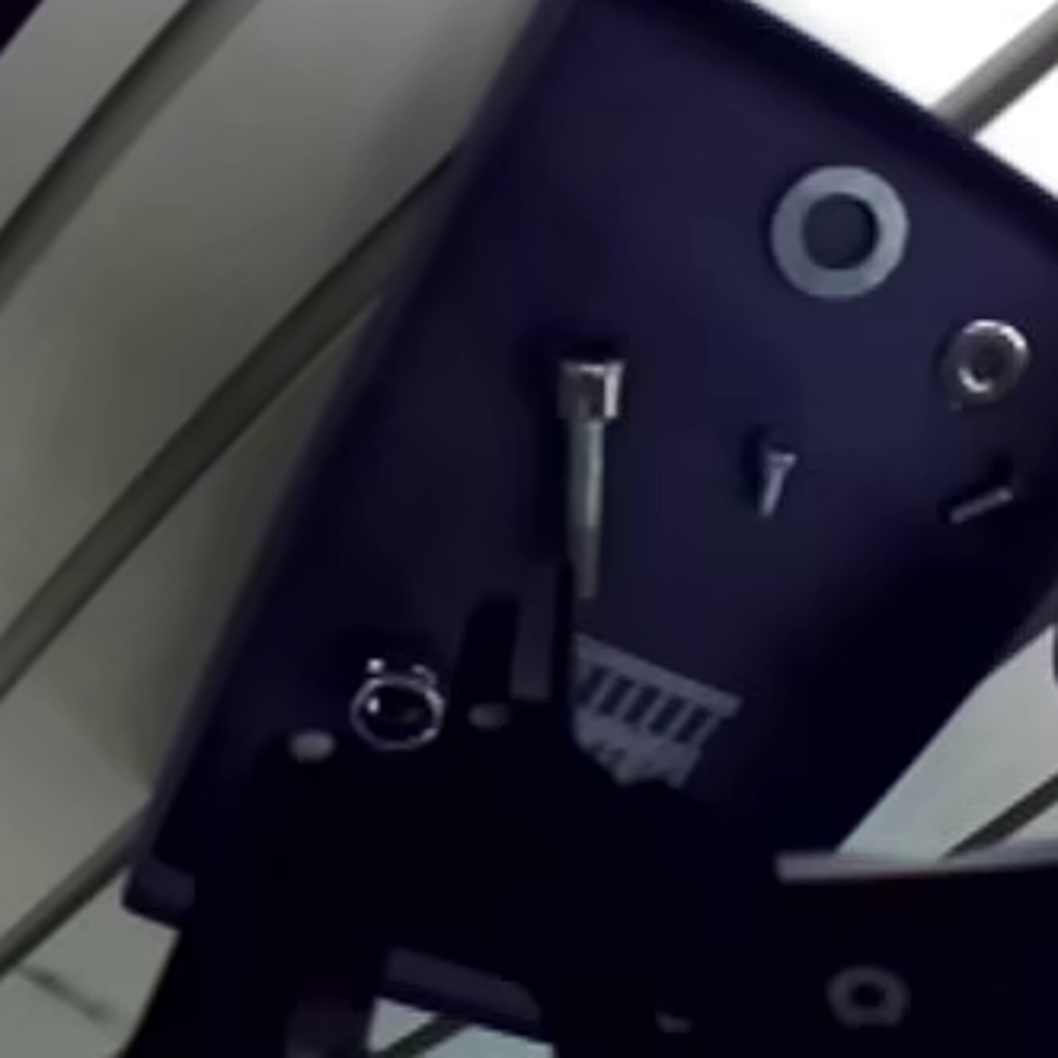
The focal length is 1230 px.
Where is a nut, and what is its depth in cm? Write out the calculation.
Location: (986, 356)
Endpoints: (952, 393), (1015, 329)
Size in pixels = √((1015 − 952)² + (393 − 329)²) = 90 px
Real size ≈ 1.7 cm
Depth = focal length × real size ÷ size in pixels = 1230 × 1.7 ÷ 90 = 23.2 cm
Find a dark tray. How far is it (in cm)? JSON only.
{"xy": [538, 241], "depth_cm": 19.9}
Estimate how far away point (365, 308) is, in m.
0.211
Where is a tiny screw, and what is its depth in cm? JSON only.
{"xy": [771, 458], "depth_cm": 21.5}
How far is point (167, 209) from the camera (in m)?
0.197
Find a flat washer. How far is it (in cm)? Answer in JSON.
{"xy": [839, 234], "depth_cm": 20.3}
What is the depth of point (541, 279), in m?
0.203
